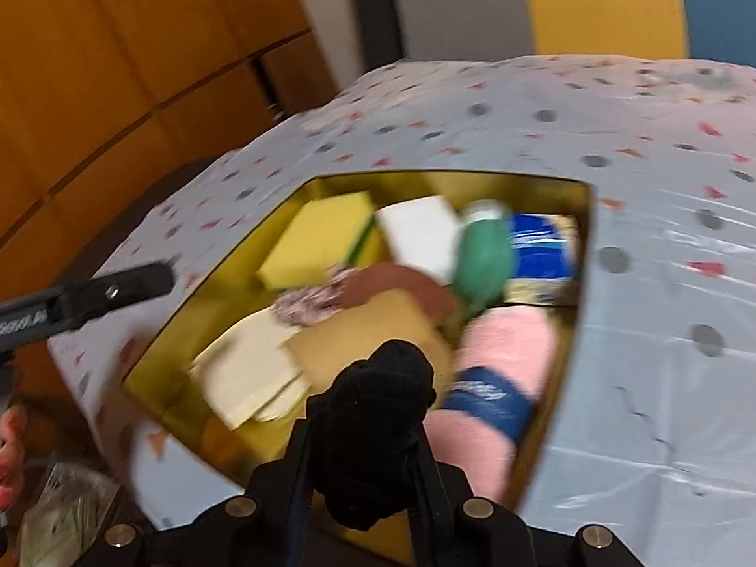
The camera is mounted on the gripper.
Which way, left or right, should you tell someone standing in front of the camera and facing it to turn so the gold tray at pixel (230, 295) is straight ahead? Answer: right
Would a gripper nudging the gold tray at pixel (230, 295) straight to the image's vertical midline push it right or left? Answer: right
